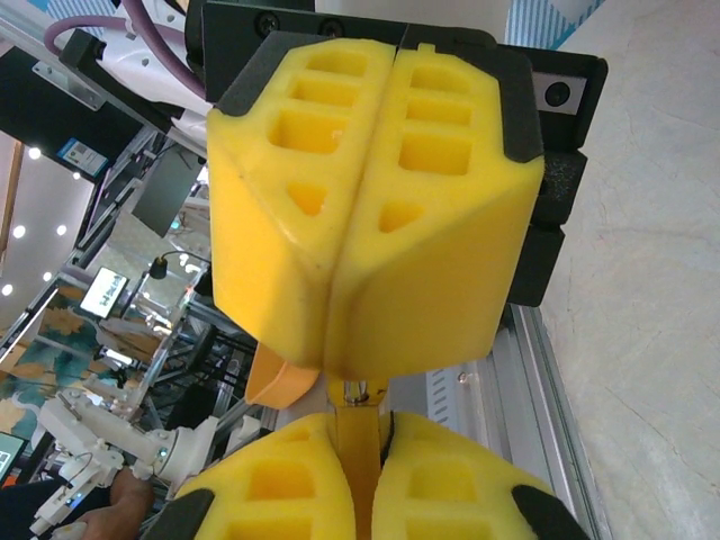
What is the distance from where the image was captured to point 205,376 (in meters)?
3.455

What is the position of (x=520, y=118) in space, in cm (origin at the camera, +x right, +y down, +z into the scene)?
(2.5, -2.3, 6.7)

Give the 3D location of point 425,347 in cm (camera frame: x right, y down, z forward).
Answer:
(1.0, 1.0, 6.1)

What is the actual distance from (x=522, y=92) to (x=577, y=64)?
0.056 meters

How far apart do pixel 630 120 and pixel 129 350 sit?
148.58 inches

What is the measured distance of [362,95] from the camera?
0.067 meters

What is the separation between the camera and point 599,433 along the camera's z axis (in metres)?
0.289

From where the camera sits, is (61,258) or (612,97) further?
(61,258)

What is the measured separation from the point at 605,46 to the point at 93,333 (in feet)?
13.743

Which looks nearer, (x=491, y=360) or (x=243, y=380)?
(x=491, y=360)

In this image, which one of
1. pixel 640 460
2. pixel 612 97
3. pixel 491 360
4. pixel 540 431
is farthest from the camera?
pixel 612 97

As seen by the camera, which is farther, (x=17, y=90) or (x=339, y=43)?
(x=17, y=90)

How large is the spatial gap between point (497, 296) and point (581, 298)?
0.332 metres

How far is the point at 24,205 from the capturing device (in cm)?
417.8

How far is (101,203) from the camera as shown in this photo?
15.098ft

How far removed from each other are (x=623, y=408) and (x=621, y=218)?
0.157m

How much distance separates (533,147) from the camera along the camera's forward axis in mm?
62

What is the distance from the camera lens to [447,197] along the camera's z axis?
0.055 meters

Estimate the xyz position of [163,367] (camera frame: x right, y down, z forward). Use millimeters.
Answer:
(-1511, 757, 3482)

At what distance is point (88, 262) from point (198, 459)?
346.5 cm

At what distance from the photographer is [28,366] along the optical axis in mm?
3711

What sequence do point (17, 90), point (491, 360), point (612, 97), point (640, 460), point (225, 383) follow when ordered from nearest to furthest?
point (640, 460) → point (491, 360) → point (612, 97) → point (17, 90) → point (225, 383)

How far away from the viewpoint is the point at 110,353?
353.8 centimetres
